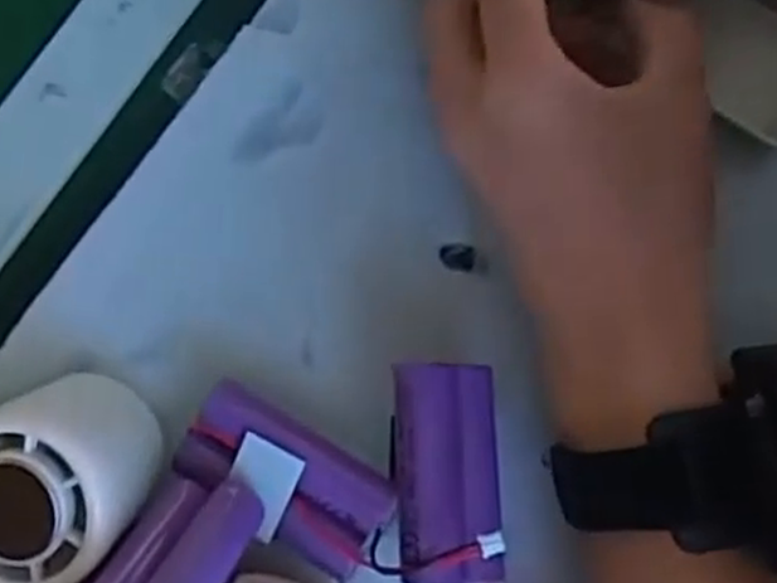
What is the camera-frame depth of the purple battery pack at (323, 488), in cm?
30.9
